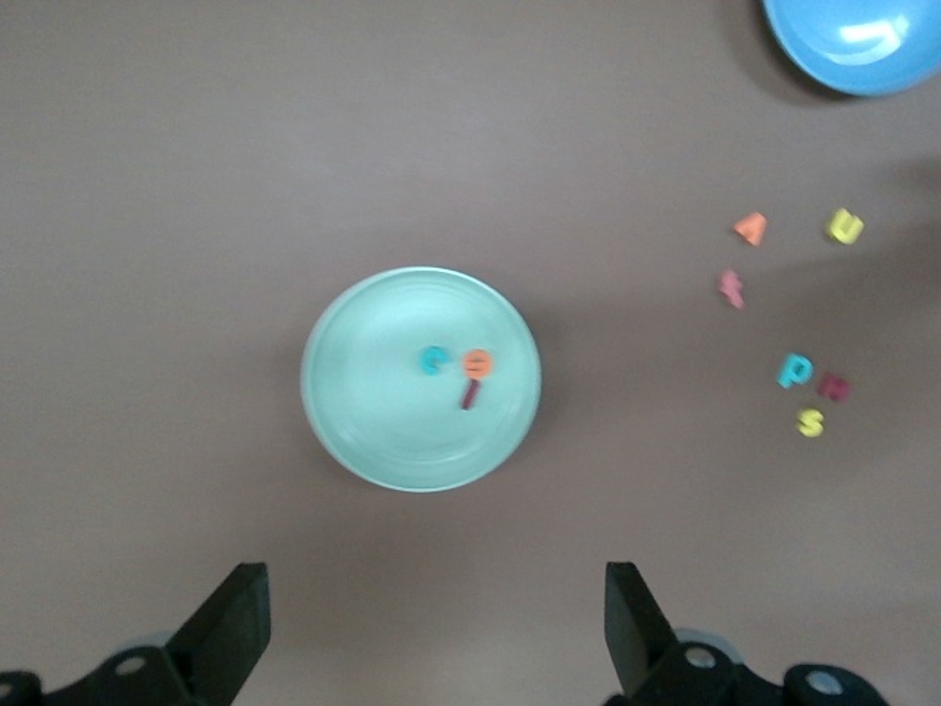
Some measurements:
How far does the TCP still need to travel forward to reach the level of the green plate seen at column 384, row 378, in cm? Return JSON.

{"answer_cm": 33.5}

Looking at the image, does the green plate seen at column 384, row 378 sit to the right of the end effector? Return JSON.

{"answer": false}

